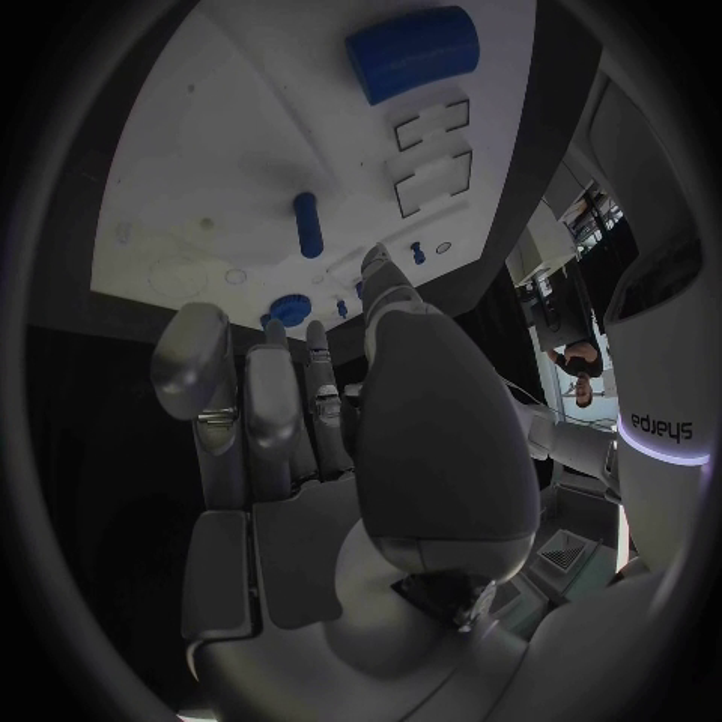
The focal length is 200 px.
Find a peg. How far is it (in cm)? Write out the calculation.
Location: (309, 224)
Opposite edges: (302, 193), (313, 257)
Span in pixels = sqrt((313 - 302)^2 + (257 - 193)^2) = 65 px
Actual span ≈ 4.2 cm
Distance from the camera = focal length * actual span / span in pixels = 200 * 4.2 / 65 = 12.9 cm
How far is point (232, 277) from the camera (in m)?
0.18
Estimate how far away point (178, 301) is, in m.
0.17
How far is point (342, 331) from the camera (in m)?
0.44
